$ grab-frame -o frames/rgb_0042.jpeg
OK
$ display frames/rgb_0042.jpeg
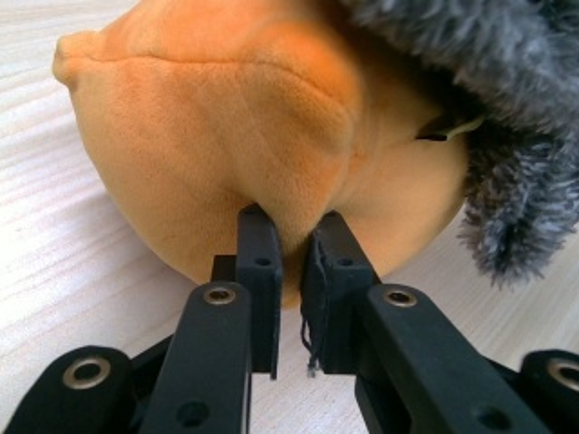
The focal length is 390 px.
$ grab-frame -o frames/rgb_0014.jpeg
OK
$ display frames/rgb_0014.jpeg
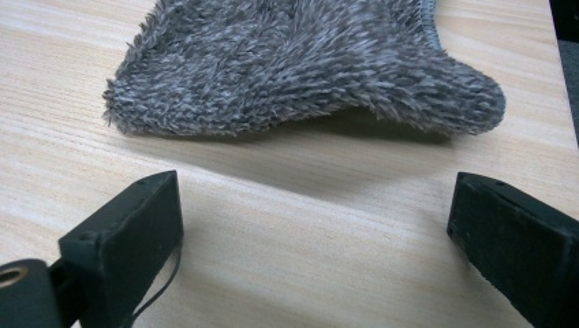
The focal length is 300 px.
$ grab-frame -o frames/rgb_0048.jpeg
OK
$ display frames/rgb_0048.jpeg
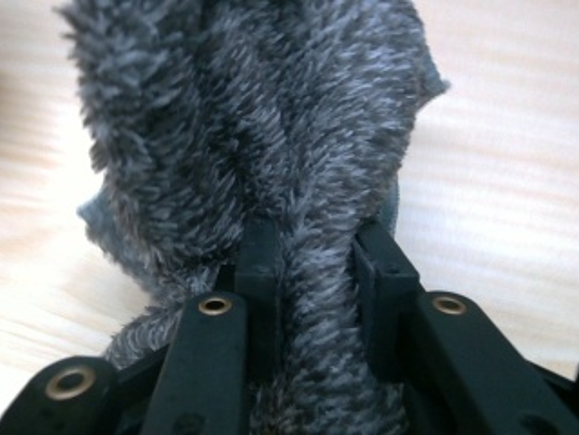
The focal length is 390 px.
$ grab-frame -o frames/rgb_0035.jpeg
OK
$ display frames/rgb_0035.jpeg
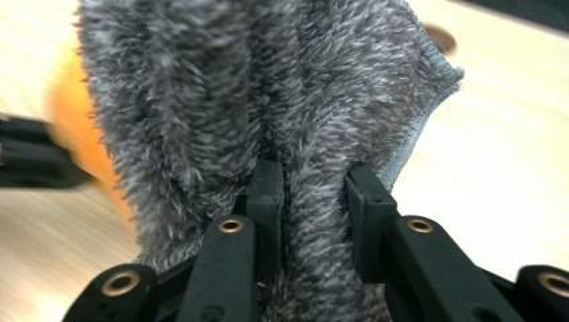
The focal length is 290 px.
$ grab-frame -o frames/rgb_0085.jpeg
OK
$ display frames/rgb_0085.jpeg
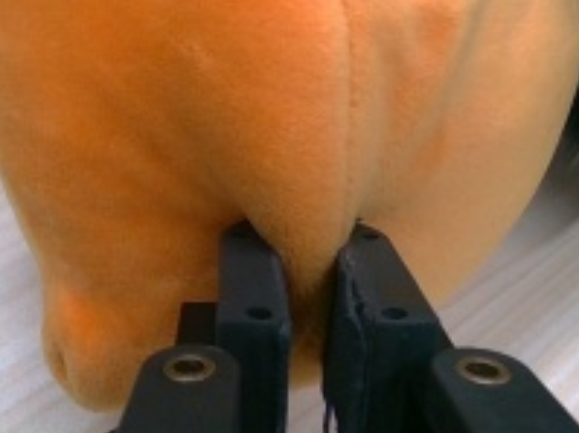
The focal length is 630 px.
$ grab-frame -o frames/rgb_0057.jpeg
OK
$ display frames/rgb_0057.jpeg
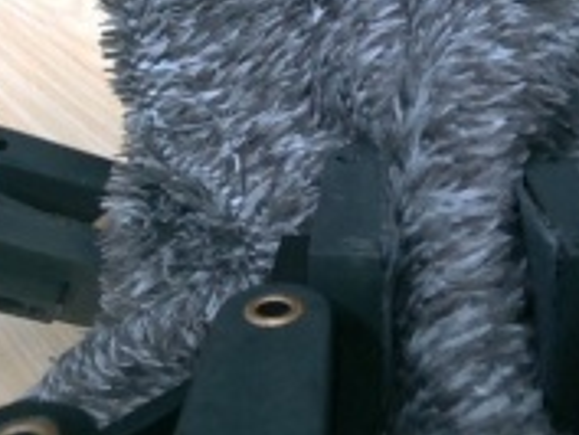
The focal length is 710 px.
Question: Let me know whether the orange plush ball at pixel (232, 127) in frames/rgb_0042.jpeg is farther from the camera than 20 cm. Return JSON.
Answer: {"value": false}

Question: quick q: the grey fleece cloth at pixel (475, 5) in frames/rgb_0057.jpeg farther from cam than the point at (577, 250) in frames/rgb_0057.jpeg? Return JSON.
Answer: {"value": true}

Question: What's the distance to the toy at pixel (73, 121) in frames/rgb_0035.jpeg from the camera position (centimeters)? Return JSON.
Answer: {"value_cm": 11.4}

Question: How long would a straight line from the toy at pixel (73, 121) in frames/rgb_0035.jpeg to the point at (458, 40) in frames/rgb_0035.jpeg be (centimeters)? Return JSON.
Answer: {"value_cm": 33.5}

